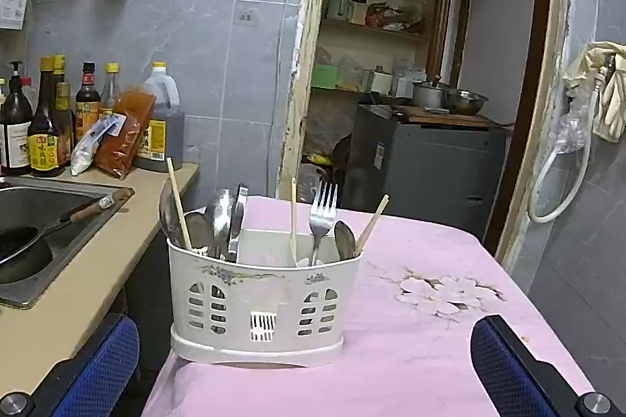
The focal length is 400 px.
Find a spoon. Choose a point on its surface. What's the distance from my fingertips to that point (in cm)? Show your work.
Where the fingertips would meet: at (304, 309), depth ≈ 13.1 cm
Spoon: at (342, 234), depth ≈ 39.4 cm
Ahead = object depth − fingertip depth = 39.4 − 13.1 = 26.3 cm
Right of the fingertips ≈ 3.7 cm
Down from the fingertips ≈ -0.6 cm
Distance = √(ahead² + right² + down²) = √(26.3² + 3.7² + (-0.6)²) = 26.6 cm
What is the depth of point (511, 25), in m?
1.418
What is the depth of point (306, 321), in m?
0.384
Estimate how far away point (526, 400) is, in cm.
7.3
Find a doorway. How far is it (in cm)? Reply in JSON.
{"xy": [440, 31], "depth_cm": 202.9}
